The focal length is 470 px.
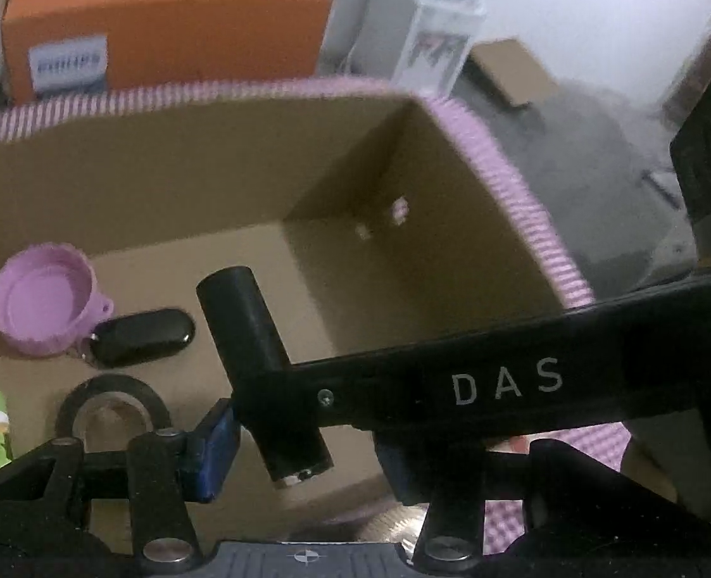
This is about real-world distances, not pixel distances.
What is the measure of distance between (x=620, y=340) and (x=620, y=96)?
2866mm

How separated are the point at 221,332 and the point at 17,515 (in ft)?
0.305

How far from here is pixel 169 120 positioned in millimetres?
240

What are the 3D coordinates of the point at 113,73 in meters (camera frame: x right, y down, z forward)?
(-0.295, -0.273, 0.494)

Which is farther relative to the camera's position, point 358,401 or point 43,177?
point 43,177

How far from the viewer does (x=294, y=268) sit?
0.332 m

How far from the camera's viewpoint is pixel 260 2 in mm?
511

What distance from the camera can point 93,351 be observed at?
0.247 m

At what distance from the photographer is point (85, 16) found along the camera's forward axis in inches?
16.27

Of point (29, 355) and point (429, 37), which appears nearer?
point (29, 355)

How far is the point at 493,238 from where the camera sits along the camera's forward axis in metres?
0.264

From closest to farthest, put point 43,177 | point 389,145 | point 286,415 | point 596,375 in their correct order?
1. point 596,375
2. point 286,415
3. point 43,177
4. point 389,145

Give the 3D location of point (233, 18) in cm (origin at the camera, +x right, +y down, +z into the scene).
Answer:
(-14.5, -34.0, 51.4)

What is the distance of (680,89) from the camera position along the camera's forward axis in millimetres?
2314

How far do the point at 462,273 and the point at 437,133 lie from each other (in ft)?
0.295

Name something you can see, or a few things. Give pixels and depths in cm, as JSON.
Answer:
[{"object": "black fob", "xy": [146, 337], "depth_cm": 25.6}, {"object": "pink lid", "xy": [45, 302], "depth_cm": 24.9}, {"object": "tape roll", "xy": [114, 401], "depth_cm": 23.1}, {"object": "orange carton", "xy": [162, 11], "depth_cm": 46.0}]

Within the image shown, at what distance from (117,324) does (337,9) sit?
4.628 feet

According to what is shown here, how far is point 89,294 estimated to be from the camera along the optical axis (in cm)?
25.5
